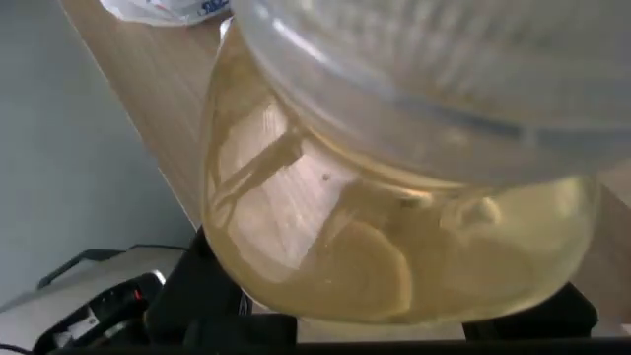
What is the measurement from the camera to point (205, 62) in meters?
0.421

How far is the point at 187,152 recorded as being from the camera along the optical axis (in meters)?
0.354

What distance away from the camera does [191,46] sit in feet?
1.428

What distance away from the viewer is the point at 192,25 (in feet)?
1.496

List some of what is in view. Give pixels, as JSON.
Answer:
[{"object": "bottle", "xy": [395, 197]}]

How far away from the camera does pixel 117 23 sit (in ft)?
1.479

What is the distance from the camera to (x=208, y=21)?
459mm
